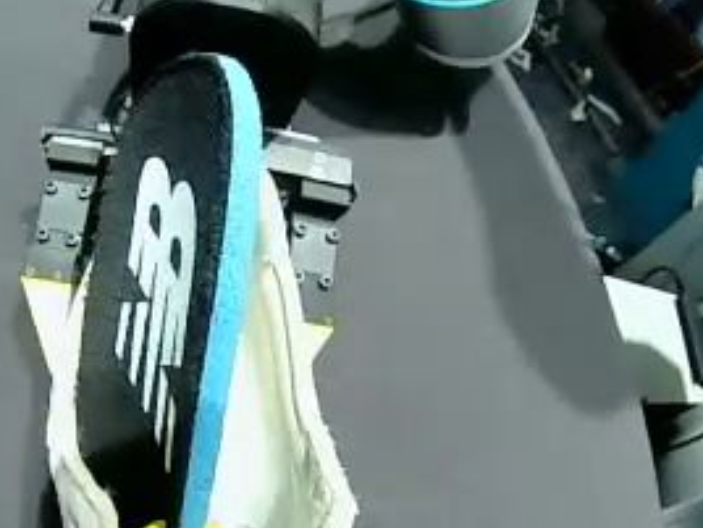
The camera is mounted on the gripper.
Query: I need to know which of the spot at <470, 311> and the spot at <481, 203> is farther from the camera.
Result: spot at <481, 203>
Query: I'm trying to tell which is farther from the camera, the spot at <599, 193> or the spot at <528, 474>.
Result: spot at <599, 193>
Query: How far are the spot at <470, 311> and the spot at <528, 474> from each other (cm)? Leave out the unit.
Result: 10.4
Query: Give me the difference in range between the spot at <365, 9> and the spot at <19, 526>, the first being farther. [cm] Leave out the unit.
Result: 33.6
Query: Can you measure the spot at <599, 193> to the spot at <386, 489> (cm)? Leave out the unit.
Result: 225.9
